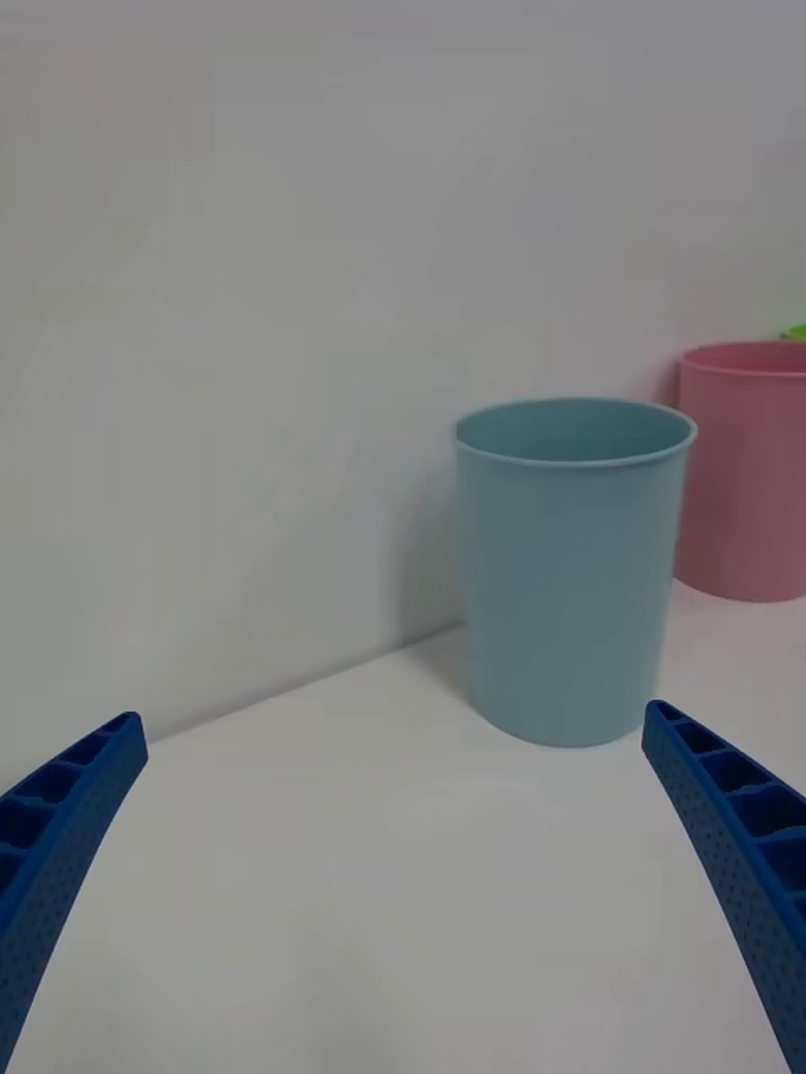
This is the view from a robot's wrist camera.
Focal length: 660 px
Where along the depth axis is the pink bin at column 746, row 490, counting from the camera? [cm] About 60.4 cm
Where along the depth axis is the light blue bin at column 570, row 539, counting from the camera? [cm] About 40.7 cm
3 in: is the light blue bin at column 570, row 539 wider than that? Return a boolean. True
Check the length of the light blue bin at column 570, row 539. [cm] About 26.8 cm
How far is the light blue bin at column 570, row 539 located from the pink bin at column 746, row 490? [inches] About 11.6 in
